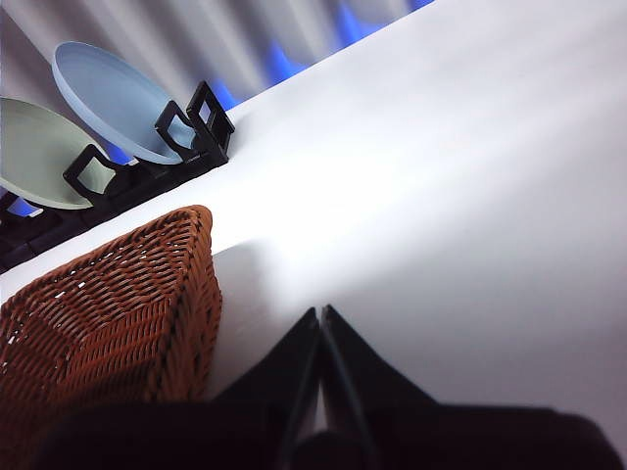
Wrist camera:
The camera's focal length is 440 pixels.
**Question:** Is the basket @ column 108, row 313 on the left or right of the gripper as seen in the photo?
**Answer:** Left, no doubt.

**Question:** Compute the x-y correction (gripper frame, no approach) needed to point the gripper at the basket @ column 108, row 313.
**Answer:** It's 178 mm left and 125 mm down in the gripper's frame.

